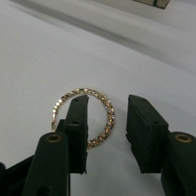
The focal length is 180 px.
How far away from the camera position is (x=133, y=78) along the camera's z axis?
13.3cm

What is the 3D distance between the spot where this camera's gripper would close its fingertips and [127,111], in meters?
0.02

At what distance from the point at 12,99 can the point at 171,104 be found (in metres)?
0.12

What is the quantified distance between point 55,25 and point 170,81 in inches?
4.51

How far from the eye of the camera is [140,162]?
7.9 centimetres

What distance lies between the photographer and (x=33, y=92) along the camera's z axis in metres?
0.14

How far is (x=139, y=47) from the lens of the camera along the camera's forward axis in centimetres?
14.5

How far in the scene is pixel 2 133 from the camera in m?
0.12

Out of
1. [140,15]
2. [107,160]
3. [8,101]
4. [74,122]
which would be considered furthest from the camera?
[140,15]

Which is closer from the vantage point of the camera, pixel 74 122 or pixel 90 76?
pixel 74 122

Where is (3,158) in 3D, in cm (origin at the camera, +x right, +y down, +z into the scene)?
(-6.3, 4.1, 11.6)

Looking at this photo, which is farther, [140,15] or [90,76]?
[140,15]

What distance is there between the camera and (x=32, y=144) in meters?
0.12

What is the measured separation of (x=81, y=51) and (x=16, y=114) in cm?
7.2

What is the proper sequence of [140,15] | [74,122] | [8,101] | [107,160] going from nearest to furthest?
[74,122] → [107,160] → [8,101] → [140,15]

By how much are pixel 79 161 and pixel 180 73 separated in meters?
0.10

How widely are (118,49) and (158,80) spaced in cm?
4.1

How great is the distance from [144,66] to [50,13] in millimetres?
108

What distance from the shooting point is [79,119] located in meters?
0.07

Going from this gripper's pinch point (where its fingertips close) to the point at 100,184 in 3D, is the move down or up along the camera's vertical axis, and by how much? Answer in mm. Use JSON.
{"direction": "down", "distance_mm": 44}

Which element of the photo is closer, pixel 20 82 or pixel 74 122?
pixel 74 122

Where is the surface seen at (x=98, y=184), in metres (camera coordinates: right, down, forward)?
(0.000, 0.051, 0.105)

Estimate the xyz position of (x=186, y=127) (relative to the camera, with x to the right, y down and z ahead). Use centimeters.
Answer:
(5.6, 1.8, 11.4)

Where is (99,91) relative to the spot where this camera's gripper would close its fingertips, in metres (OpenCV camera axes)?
(-0.005, -0.011, 0.018)

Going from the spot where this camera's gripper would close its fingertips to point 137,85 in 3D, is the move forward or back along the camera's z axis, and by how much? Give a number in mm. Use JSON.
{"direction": "forward", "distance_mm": 18}

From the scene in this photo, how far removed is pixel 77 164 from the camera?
74mm

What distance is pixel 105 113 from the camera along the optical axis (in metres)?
0.12
